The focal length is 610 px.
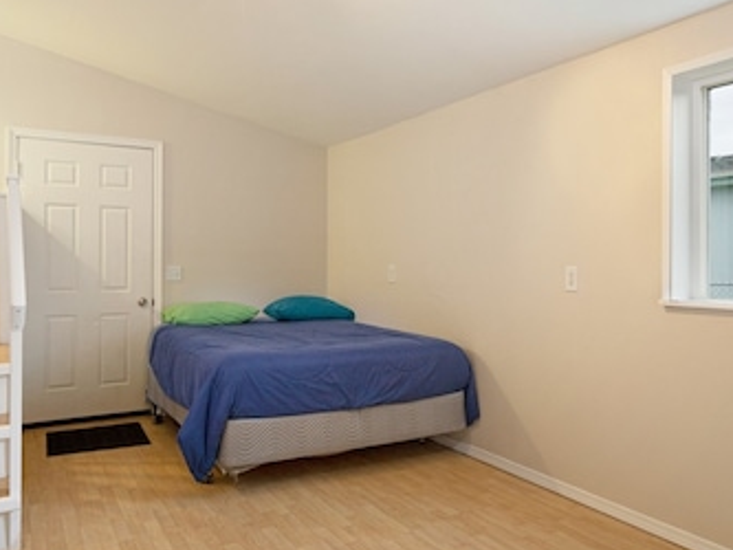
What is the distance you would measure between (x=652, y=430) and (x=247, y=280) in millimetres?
3386

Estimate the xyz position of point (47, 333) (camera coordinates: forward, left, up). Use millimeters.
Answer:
(4314, 2272, -422)

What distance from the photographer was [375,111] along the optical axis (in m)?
4.26

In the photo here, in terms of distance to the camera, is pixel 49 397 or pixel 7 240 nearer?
pixel 7 240

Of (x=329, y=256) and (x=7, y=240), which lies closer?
(x=7, y=240)

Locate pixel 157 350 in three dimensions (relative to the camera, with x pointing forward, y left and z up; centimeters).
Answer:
(424, 147, -54)

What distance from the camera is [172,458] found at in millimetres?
3565

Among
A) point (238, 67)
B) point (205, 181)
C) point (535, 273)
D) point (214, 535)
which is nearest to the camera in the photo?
point (214, 535)

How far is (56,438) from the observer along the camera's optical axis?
13.0ft

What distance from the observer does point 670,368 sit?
2.55 m

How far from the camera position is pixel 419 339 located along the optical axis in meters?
3.69

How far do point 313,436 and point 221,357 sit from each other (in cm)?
63

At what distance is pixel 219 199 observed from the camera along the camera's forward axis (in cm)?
499

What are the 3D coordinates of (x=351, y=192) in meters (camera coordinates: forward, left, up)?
(5.04, 0.13, 0.67)

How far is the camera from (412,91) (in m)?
3.80

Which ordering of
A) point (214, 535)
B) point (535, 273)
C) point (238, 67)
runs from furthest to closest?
point (238, 67) > point (535, 273) > point (214, 535)

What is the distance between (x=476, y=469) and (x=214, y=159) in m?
3.16

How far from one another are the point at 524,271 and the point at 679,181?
91 centimetres

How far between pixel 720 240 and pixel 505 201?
3.69 feet

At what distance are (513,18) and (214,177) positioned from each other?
290cm

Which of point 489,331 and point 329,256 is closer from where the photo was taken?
point 489,331

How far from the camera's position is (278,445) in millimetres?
3046

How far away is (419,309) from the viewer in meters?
4.12
